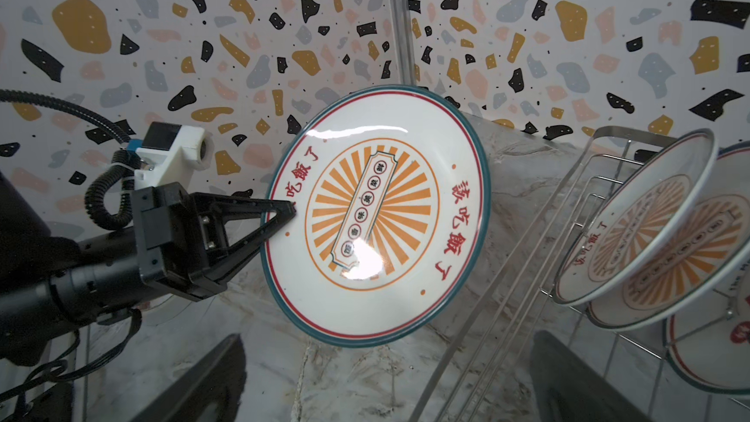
the dish rack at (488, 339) lateral side vs the fingertips: right
the plate at (382, 174) depth (from camera): 25.0 cm
sideways offset of the plate at (382, 174) from fingertips: 0.3 cm to the left
gripper advance to level with the dish rack: 13.8 cm
